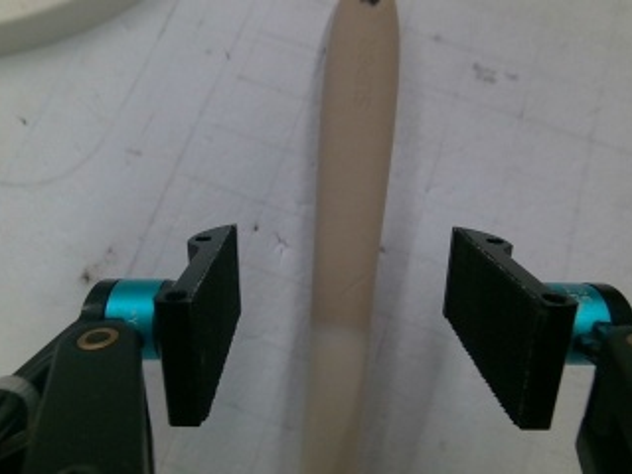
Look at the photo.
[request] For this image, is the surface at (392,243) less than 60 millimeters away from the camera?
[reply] nope
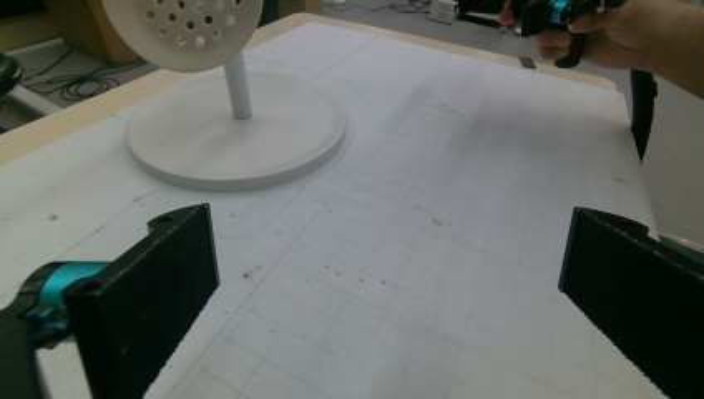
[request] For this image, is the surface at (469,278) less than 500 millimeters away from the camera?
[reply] yep
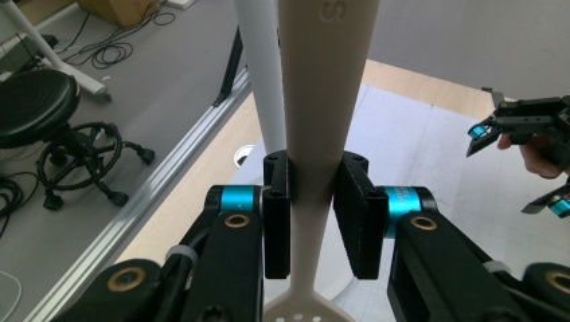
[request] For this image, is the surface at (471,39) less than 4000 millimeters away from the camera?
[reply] yep
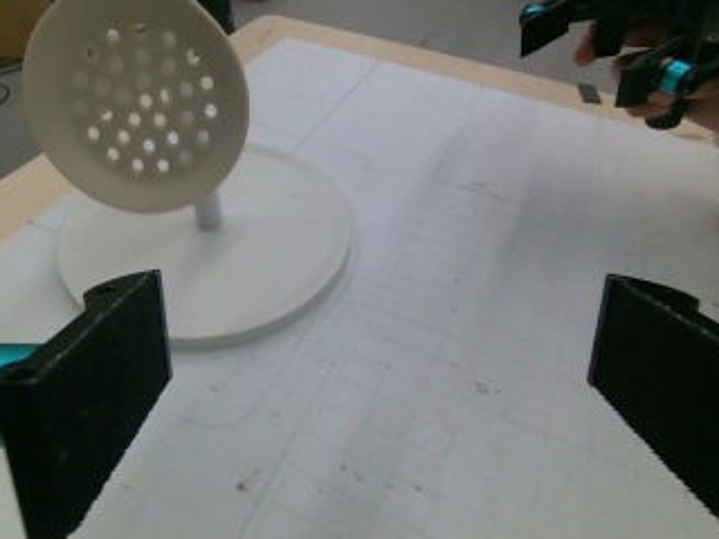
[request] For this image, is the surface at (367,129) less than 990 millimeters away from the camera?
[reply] yep
